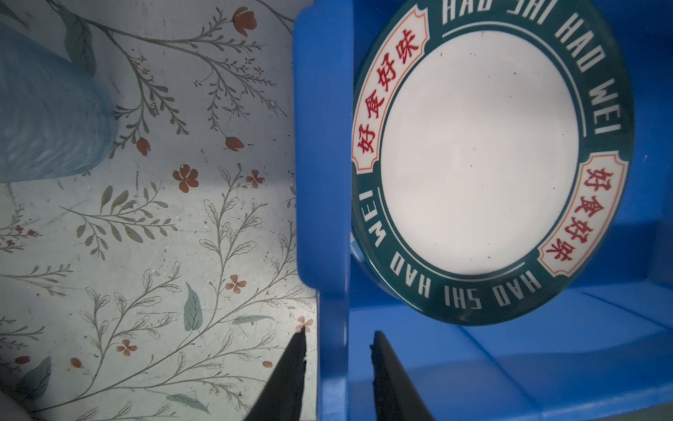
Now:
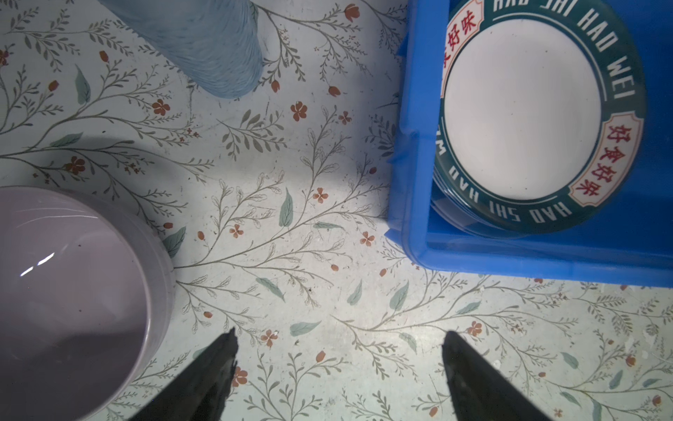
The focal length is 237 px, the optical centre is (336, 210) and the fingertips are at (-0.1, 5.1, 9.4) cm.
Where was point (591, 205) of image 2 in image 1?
[564, 274]
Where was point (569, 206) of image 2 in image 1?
[538, 277]
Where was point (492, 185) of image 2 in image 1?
[449, 261]
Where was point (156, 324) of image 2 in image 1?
out of view
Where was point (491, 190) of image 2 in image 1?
[446, 269]
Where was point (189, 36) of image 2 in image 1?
out of view
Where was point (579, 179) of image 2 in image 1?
[550, 238]
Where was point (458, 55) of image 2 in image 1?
[395, 97]
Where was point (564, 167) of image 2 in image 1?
[532, 225]
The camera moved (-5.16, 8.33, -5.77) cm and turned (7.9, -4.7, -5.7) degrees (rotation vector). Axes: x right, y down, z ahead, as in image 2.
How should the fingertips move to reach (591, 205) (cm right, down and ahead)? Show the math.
Match in image 1: (564, 274)
Lens distortion: small
Corrected for the turn = (564, 274) rotated by (-7.9, 4.7, 5.7) degrees = (610, 346)
Parallax in y = 346 - 205 = 141 px
Pixels from centre = 346 - 210 = 136 px
Depth = (focal length * move down - pixels from centre * move ahead) / parallax = (237 * 8.33 - 136 * (-5.77)) / 141 = (1974.21 - (-784.72)) / 141 = 2758.93 / 141 = 19.6 cm
Right of the camera = (x - centre x) * depth / focal length = (591 - 336) * 19.6 / 237 = 21.1 cm
Down from the camera = (y - centre y) * depth / focal length = (205 - 210) * 19.6 / 237 = -0.4 cm
From the fingertips = (right, down, depth) - fingertips = (21.1, -0.4, 19.6) - (-0.1, 5.1, 9.4) = (21.2, -5.5, 10.2) cm
Would the fingertips close on that exact spot? no
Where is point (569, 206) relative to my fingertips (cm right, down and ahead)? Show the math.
Match in image 1: (538, 277)
Lens distortion: small
Corrected for the turn = (538, 277) rotated by (-7.9, 4.7, 5.7) degrees = (577, 345)
Parallax in y = 345 - 206 = 139 px
Pixels from centre = 345 - 210 = 135 px
Depth = (focal length * move down - pixels from centre * move ahead) / parallax = (237 * 8.33 - 135 * (-5.77)) / 139 = (1974.21 - (-778.95)) / 139 = 2753.16 / 139 = 19.8 cm
Right of the camera = (x - centre x) * depth / focal length = (569 - 336) * 19.8 / 237 = 19.5 cm
Down from the camera = (y - centre y) * depth / focal length = (206 - 210) * 19.8 / 237 = -0.3 cm
From the fingertips = (right, down, depth) - fingertips = (19.5, -0.3, 19.8) - (-0.1, 5.1, 9.4) = (19.6, -5.4, 10.4) cm
Would the fingertips close on that exact spot? no
